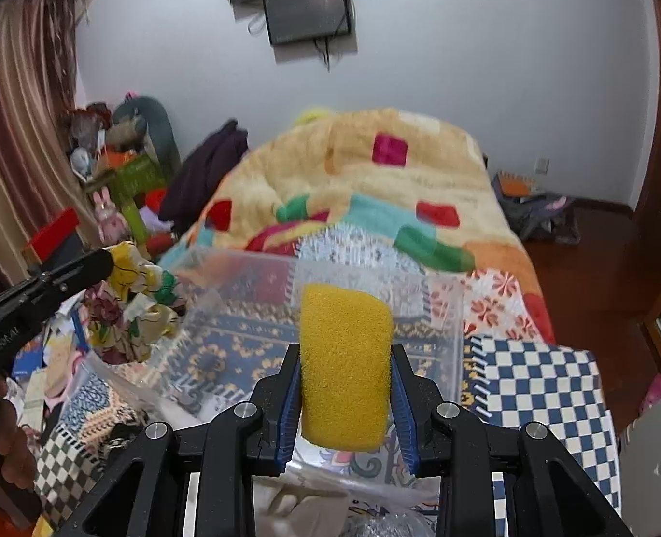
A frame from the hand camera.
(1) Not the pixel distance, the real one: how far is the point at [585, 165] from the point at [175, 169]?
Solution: 257.3 centimetres.
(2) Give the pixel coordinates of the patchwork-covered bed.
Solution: [540, 387]
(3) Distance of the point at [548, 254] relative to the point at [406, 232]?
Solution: 113.9 centimetres.
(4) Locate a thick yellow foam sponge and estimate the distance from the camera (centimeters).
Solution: [345, 366], 10.6 centimetres
